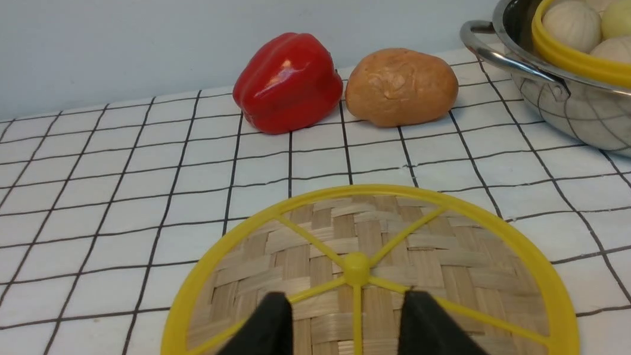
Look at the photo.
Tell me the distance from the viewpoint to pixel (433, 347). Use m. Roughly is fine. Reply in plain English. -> Measured from the camera, pixel (433, 347) is 0.09 m away.
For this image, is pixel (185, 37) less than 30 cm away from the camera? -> No
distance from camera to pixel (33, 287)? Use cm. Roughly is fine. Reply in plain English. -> In this image, the depth of pixel (33, 287) is roughly 35 cm.
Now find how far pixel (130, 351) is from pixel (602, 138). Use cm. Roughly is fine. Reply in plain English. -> A string stretched from pixel (602, 138) to pixel (130, 351) would measure 32 cm.
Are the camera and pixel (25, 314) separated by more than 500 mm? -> No
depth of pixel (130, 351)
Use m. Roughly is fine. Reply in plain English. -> The camera is separated from pixel (130, 351) by 0.30 m.
